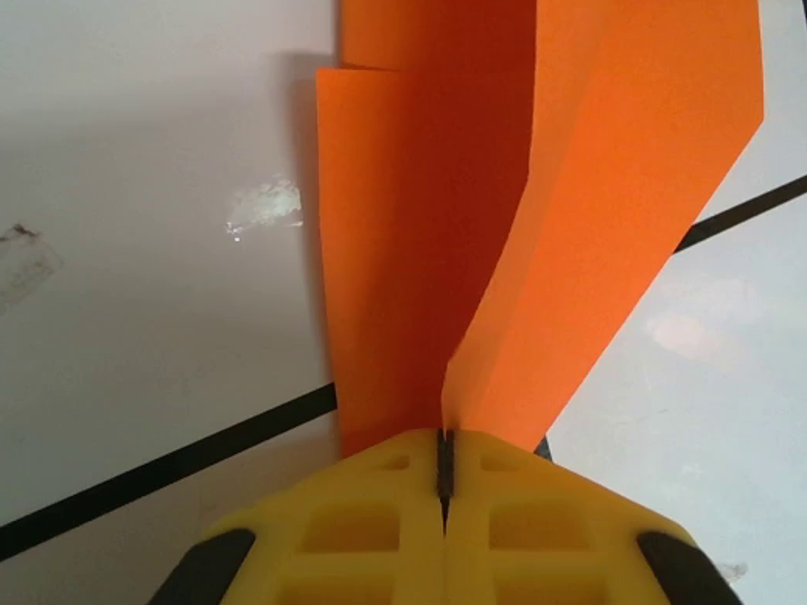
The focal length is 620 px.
Q: For pointing straight at the folded orange sheet at 565,173, is the needed shift up or down in the camera frame?
A: up
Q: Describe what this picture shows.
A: A yellow gripper is pinching a folded piece of orange paper above a white surface with a black line across it.
Q: Side offset from my fingertips to the folded orange sheet at 565,173?
A: right: 0.021m
Q: Forward distance along the gripper's pointing direction, fingertips to the folded orange sheet at 565,173?
A: 0.033m
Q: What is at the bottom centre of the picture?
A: Yellow gripper fingers
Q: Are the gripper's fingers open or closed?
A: They are closed together.
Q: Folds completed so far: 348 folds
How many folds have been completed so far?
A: 348 folds
